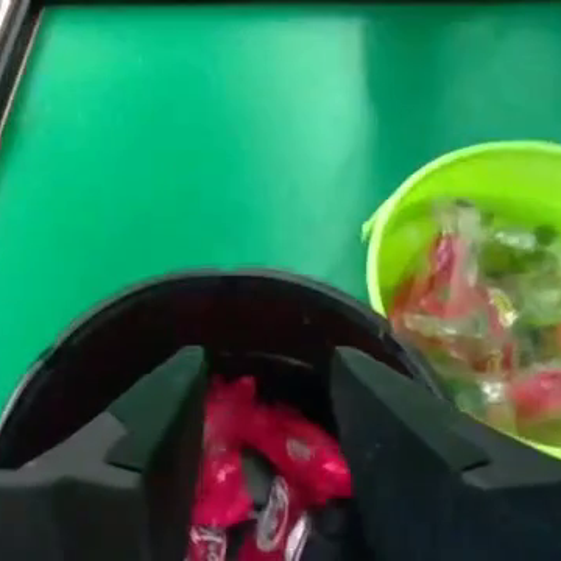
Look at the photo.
The black bucket at (x=226, y=304) lies roughly 11.2 cm from the fingertips.
